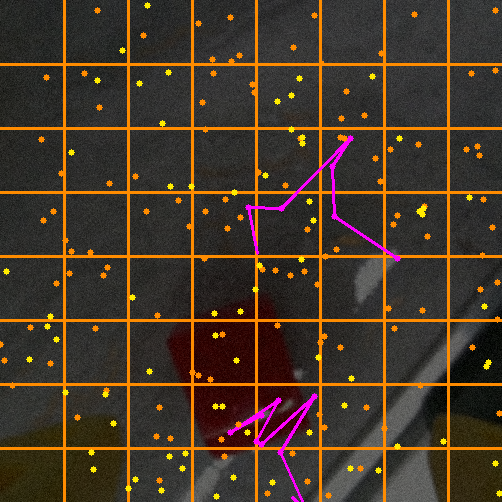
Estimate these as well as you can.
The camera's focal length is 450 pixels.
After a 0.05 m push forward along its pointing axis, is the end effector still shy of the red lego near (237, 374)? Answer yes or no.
No.
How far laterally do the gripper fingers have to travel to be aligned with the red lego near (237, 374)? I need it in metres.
Left 0.010 m.
